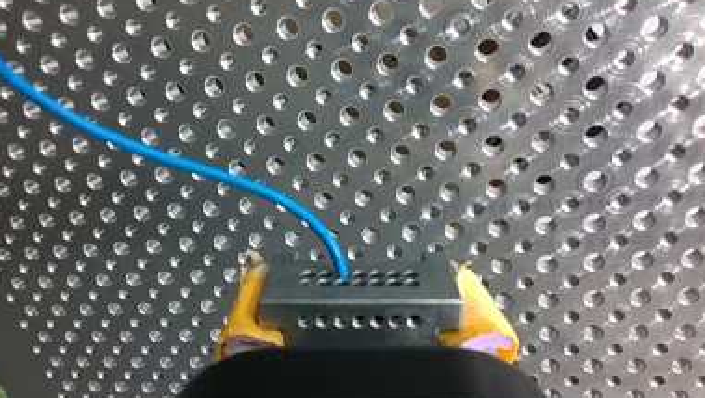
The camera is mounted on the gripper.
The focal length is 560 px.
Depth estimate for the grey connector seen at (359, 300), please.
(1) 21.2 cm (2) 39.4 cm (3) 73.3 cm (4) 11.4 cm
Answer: 4
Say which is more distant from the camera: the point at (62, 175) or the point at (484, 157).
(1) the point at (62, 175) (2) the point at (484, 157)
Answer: 1
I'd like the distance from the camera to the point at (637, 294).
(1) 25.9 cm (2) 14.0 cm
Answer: 1
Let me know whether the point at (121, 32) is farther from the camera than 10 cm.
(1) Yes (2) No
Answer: 1
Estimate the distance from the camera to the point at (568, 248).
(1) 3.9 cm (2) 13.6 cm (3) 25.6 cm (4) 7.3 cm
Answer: 3
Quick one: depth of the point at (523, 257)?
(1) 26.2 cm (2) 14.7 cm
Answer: 1
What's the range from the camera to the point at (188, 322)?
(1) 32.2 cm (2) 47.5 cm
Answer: 1
